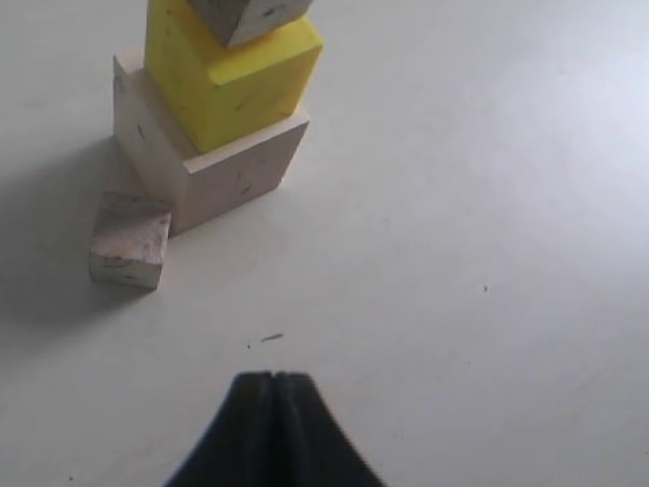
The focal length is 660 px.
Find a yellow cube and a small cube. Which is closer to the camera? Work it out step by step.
Yellow cube: pixel (222, 92), depth ≈ 30.0 cm
Small cube: pixel (132, 227), depth ≈ 36.2 cm
Compare the depths: 30.0 < 36.2
Closer to the camera: yellow cube
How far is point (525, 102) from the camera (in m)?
0.514
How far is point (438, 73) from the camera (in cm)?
50.7
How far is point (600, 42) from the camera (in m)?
0.558
